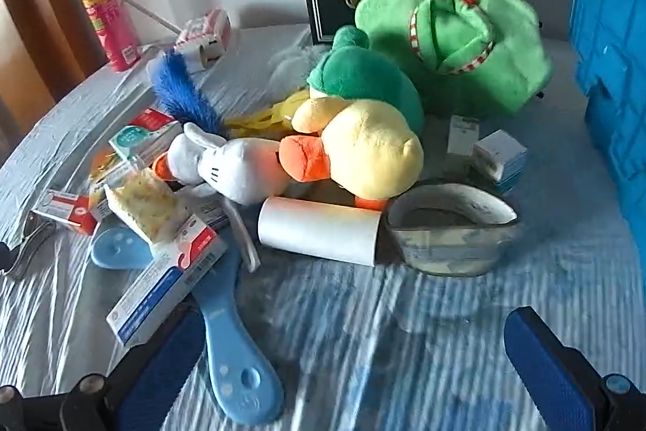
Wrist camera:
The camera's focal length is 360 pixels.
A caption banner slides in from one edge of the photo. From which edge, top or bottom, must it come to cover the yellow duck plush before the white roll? top
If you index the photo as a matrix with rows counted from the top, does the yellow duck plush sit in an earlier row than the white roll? yes
